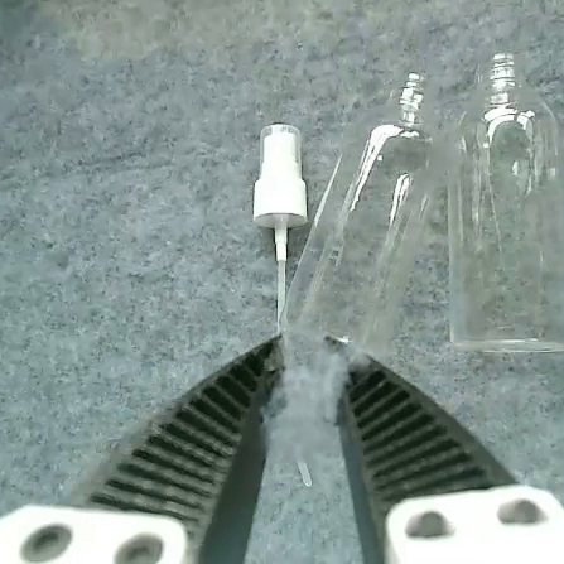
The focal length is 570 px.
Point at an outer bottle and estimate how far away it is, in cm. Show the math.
Pixel: (361, 247)
Edges: (325, 194), (423, 224)
Apparent size = √((423 − 325)² + (224 − 194)²) = 102 px
Real size ≈ 4.4 cm
Depth = focal length × real size ÷ apparent size = 570 × 4.4 ÷ 102 = 24.6 cm
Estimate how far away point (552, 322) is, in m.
0.214
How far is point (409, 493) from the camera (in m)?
0.082
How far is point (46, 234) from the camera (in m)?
0.275
